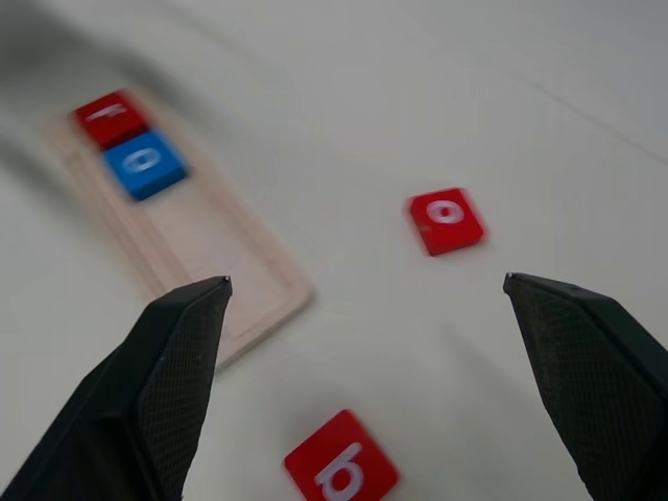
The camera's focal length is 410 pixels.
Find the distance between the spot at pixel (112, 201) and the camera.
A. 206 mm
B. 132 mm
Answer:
A
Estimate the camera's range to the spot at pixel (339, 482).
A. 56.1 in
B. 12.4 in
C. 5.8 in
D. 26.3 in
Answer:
C
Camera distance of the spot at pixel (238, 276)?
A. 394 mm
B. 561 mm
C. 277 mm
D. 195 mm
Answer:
D
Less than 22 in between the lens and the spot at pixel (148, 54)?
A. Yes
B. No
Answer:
A
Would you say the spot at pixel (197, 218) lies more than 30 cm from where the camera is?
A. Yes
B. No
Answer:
B
